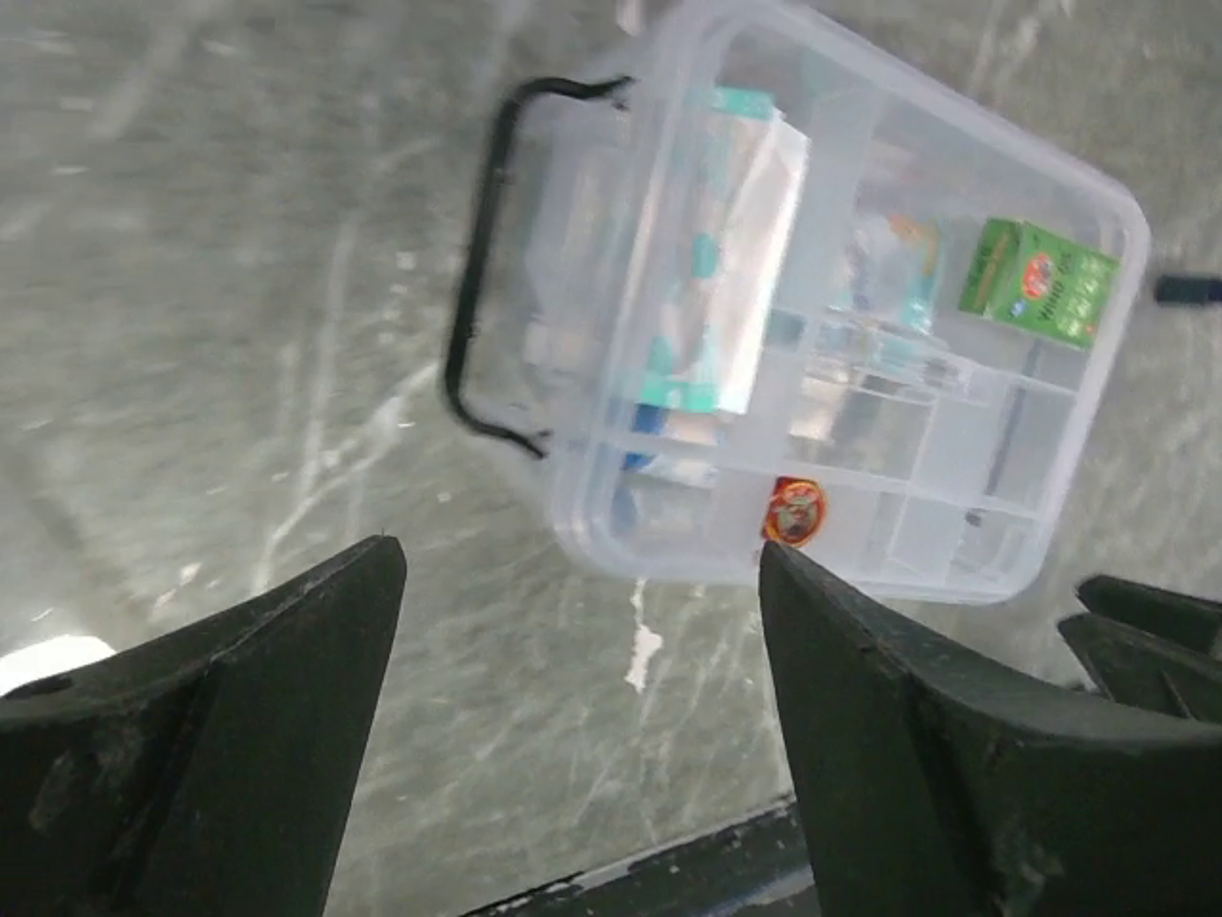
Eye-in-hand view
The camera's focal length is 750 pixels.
- Suppose the small green cardboard box at (1037, 281) moved straight down the image without any sideways drift. Would it end up in the right half of the frame?
- Yes
- For someone behind the camera facing the same way, is the small green cardboard box at (1037, 281) on their left-hand side?
- No
